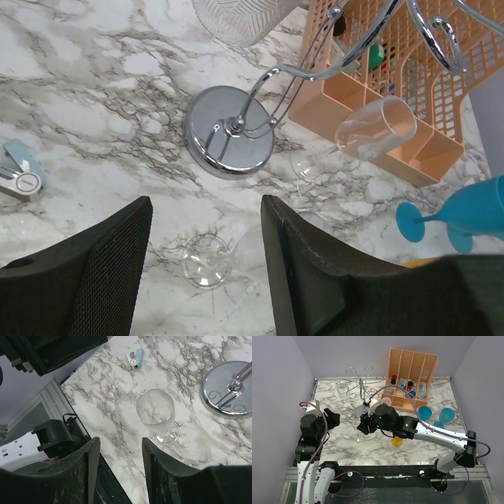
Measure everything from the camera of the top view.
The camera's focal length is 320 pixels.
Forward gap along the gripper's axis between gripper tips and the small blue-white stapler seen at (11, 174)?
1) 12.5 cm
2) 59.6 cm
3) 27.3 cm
1
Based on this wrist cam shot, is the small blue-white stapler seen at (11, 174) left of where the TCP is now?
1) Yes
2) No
1
